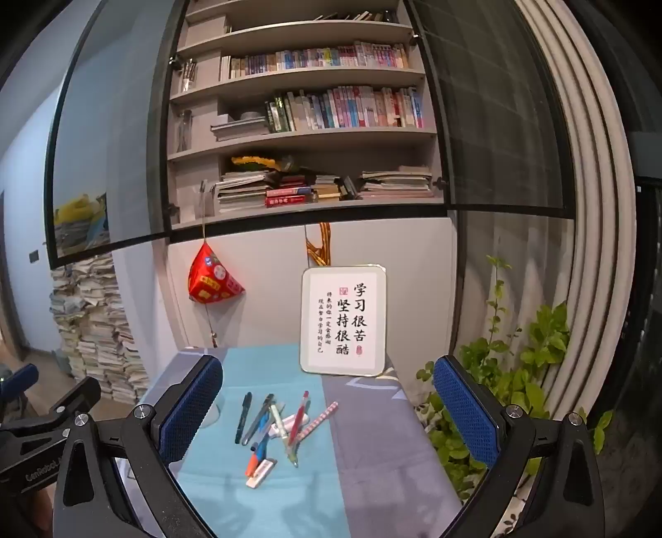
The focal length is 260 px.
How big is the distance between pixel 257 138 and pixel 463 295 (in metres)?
0.981

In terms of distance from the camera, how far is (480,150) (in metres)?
0.612

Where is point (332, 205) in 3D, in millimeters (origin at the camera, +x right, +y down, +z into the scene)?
(10, -255, 813)

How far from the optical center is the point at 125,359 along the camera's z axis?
94.0cm

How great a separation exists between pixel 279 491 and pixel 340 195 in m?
0.854

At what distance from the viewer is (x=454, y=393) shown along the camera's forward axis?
0.085m

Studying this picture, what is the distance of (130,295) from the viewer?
0.767m

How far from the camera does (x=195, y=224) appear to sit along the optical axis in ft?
2.616

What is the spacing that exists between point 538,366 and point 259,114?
1252mm

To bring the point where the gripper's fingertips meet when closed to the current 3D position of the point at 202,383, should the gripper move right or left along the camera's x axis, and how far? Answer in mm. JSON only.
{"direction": "left", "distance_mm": 50}

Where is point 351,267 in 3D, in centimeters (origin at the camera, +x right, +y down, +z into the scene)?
(5.0, -3.4, 56.6)

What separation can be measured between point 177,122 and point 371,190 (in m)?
0.835

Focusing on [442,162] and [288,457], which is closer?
[288,457]

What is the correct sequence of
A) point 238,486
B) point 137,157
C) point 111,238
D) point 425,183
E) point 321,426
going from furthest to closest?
point 425,183 > point 137,157 > point 111,238 > point 321,426 > point 238,486

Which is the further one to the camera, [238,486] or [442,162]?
[442,162]

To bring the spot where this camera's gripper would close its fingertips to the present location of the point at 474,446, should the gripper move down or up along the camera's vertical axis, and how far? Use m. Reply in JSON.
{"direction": "down", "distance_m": 0.021}

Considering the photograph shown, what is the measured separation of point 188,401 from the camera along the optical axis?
0.074 meters

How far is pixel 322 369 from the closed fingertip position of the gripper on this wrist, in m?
0.445

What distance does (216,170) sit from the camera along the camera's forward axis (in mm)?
821

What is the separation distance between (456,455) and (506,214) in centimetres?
69.9

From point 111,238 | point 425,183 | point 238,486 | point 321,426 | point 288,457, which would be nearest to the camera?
point 238,486

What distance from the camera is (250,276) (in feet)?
2.755

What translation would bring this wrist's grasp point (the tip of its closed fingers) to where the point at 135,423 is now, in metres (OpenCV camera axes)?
(-0.062, 0.007, -0.076)

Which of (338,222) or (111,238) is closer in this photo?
(111,238)

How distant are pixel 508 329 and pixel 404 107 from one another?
93.6cm

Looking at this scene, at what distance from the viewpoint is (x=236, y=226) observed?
2.672 feet

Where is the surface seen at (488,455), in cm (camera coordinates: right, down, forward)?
(5.1, 5.5, 5.6)
